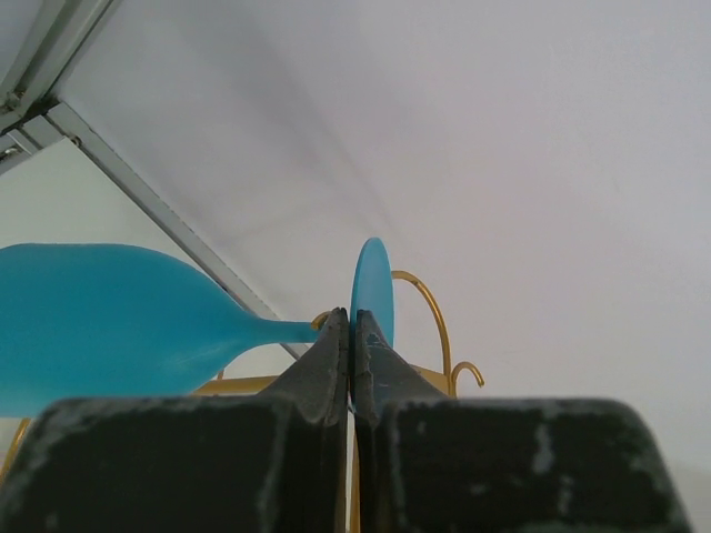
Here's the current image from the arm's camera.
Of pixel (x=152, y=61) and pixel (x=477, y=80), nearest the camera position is pixel (x=477, y=80).
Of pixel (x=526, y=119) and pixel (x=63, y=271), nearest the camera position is pixel (x=63, y=271).
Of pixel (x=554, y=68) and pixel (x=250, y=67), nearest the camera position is pixel (x=554, y=68).
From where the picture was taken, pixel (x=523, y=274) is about 40 cm away.
